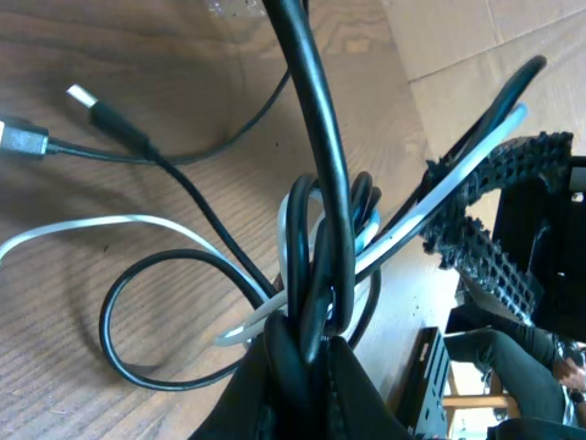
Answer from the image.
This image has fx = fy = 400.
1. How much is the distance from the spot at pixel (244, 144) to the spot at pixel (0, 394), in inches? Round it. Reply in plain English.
Taking depth into account, the spot at pixel (244, 144) and the spot at pixel (0, 394) are 9in apart.
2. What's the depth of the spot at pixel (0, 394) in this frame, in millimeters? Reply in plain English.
The estimated depth of the spot at pixel (0, 394) from the camera is 157mm.
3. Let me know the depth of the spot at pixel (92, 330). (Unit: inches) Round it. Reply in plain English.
The estimated depth of the spot at pixel (92, 330) from the camera is 8in.
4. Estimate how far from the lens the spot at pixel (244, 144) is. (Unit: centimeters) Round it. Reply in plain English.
The distance between the lens and the spot at pixel (244, 144) is 32cm.
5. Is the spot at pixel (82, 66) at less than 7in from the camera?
No.
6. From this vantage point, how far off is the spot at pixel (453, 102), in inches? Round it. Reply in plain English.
The spot at pixel (453, 102) sits 30in from the camera.
